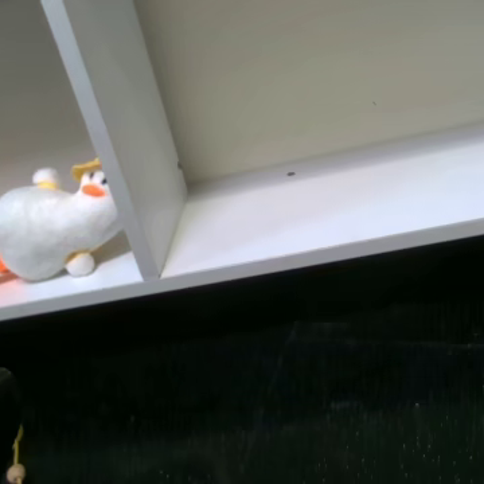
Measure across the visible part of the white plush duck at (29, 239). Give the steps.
Actual size ≈ 7.5 cm
Opposite edges: (20, 188), (37, 280)
Size in the image = √((37 − 20)² + (280 − 188)²) = 94 px
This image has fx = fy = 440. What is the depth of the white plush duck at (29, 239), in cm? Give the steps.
Distance = focal length × actual size / size in the image = 440 × 7.5 / 94 = 35.1 cm
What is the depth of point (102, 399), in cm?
35.5
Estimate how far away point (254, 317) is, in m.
0.396
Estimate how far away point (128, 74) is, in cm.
33.6
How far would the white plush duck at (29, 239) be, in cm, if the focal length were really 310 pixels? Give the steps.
Distance = focal length × actual size / size in the image = 310 × 7.5 / 94 = 24.7 cm
